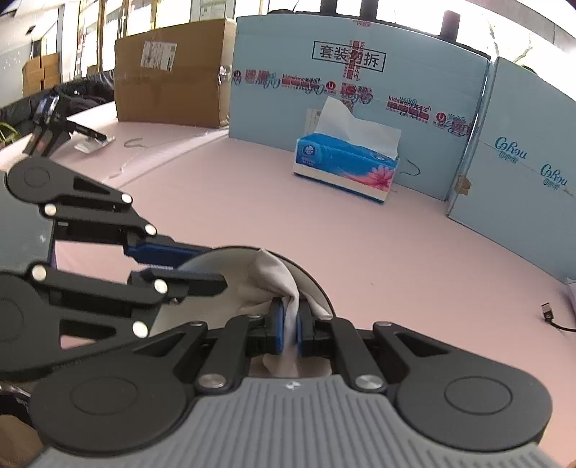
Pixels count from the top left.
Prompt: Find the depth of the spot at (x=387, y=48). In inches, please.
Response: Somewhere near 13.4 in.

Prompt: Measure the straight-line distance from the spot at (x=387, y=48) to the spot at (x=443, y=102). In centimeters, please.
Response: Around 12.9 cm.

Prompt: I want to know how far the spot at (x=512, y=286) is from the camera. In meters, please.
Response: Roughly 0.271 m from the viewpoint.

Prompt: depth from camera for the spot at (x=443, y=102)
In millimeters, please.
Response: Estimated at 347 mm.

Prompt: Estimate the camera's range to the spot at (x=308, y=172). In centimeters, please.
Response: It's roughly 41.4 cm from the lens.

